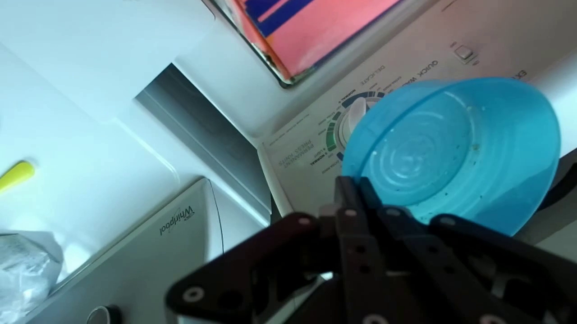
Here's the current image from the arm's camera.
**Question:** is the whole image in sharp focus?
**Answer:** No, it's a bit soft

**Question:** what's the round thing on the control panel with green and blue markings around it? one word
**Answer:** Dial

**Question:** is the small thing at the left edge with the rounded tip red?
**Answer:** No, the small round-tipped thing at the left edge is yellow.

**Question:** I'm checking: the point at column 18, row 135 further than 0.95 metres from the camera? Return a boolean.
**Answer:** false

